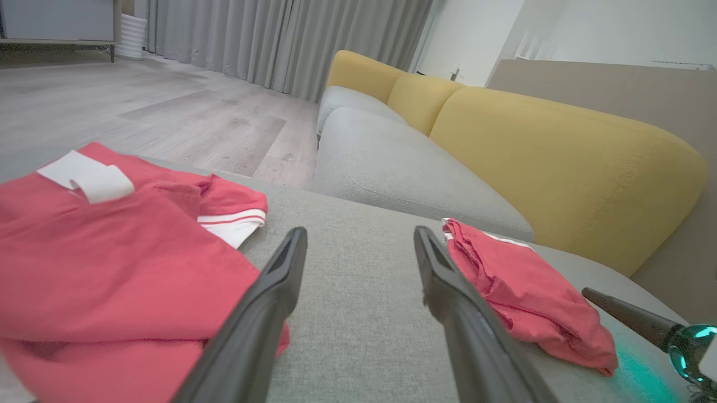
the yellow backrest at (x=560, y=156) camera range:
0.763 m
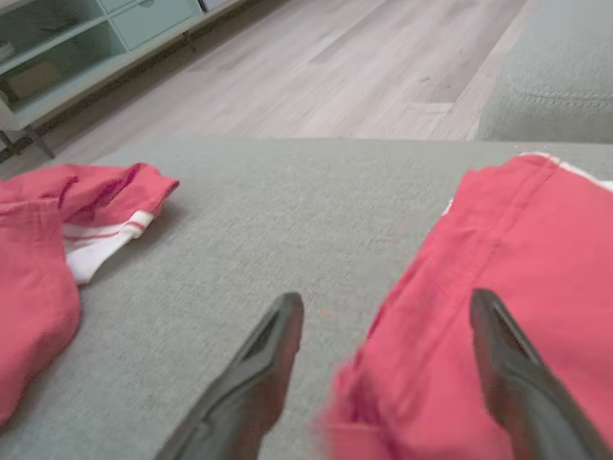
the surface at (x=440, y=74) camera range:
1.259 m
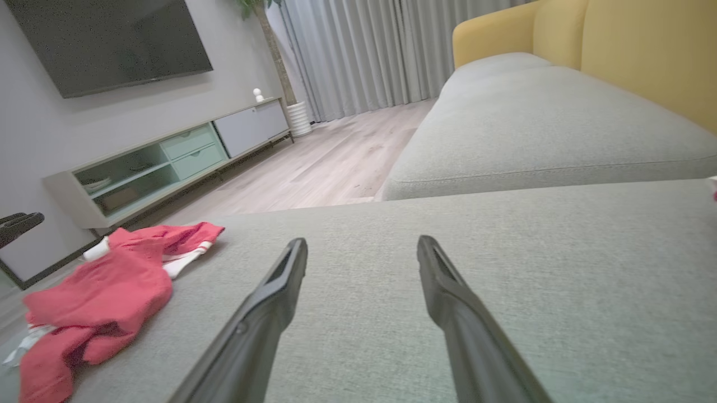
the garment at (x=107, y=285) camera range:
0.301 m
